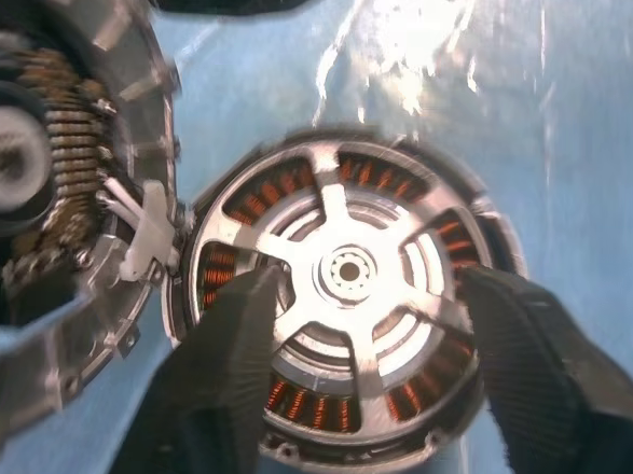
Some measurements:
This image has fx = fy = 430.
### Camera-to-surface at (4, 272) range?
It's about 7.7 centimeters away.

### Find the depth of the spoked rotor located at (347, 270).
That's 12.7 centimeters.

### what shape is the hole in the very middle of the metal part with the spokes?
round

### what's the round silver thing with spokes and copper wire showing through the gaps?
it looks like part of an electric motor.

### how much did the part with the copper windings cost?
i can't tell what it cost from the photo.

